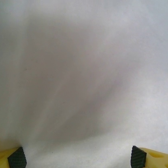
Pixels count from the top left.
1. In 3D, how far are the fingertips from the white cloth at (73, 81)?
4.6 cm
